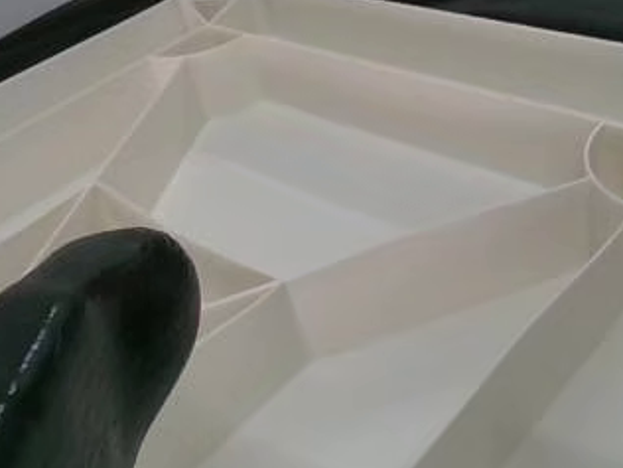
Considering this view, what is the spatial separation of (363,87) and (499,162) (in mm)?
85

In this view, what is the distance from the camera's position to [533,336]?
196 mm

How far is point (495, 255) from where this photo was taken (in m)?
0.237

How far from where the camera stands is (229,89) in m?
0.405

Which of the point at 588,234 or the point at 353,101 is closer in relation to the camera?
the point at 588,234

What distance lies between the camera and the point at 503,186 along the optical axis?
284 mm

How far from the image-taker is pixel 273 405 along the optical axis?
0.740 ft

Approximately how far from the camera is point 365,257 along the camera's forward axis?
0.244 metres

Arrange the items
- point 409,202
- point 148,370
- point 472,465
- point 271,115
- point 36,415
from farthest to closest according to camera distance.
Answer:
1. point 271,115
2. point 409,202
3. point 472,465
4. point 148,370
5. point 36,415

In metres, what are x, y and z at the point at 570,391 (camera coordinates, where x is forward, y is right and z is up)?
(0.204, 0.066, -0.040)

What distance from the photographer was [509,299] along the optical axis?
236mm

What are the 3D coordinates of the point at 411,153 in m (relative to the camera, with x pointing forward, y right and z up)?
(0.320, 0.040, 0.033)

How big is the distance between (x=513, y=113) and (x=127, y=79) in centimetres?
19.7

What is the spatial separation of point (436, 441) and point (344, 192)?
0.145 meters

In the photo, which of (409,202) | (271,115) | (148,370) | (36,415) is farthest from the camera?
(271,115)

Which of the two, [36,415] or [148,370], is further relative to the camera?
[148,370]

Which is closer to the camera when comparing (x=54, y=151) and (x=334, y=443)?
(x=334, y=443)

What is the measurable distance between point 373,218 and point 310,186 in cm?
4.0

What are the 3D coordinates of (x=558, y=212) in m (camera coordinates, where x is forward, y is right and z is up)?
(0.236, 0.073, 0.007)

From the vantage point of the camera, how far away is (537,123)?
0.931ft

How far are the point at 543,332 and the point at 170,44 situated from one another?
289mm

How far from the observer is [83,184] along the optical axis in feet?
1.190

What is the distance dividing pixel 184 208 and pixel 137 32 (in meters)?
0.151
